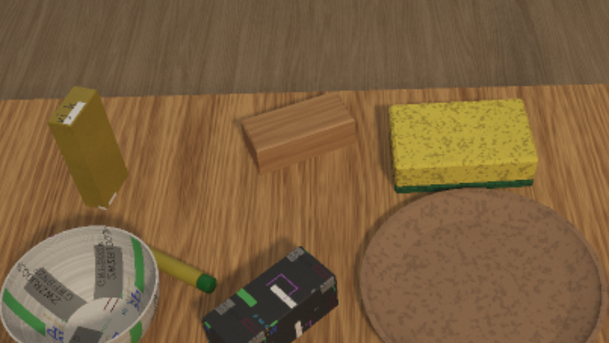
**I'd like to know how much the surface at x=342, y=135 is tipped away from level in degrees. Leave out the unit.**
90

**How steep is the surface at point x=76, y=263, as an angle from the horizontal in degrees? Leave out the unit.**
66

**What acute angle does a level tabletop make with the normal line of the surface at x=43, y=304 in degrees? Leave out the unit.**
29

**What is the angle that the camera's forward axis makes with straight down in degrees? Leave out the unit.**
43

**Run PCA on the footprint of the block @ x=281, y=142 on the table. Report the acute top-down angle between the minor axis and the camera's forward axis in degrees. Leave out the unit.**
21

